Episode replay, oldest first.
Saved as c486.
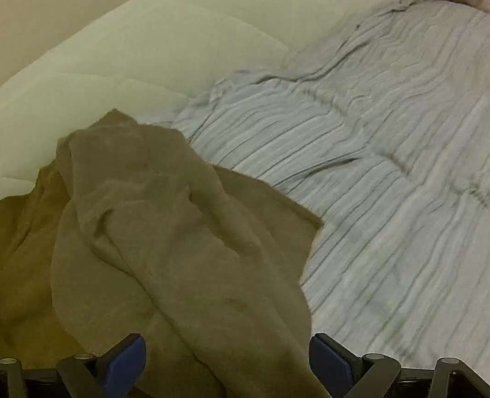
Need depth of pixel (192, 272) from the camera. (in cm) 23.9 centimeters
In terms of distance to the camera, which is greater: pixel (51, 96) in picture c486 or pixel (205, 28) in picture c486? pixel (205, 28) in picture c486
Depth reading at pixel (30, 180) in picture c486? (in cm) 43.2 centimeters
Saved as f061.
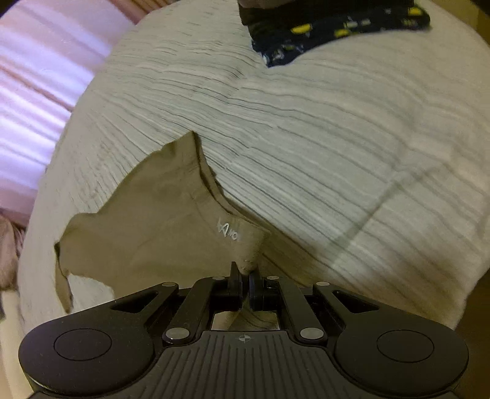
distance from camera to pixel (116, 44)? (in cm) 70.9 centimeters
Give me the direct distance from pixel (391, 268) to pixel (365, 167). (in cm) 10.1 centimeters
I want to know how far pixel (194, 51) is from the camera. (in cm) 39.7 centimeters
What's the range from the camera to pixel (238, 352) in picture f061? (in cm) 5.2 centimeters
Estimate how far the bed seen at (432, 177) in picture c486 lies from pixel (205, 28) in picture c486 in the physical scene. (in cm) 43.2 centimeters
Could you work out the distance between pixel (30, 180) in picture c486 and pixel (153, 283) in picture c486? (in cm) 33.3 centimeters
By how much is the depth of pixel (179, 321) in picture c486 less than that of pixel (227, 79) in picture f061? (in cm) 10.4 centimeters
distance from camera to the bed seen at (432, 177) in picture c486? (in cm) 39.4 centimeters
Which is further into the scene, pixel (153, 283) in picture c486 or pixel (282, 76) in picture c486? pixel (282, 76) in picture c486
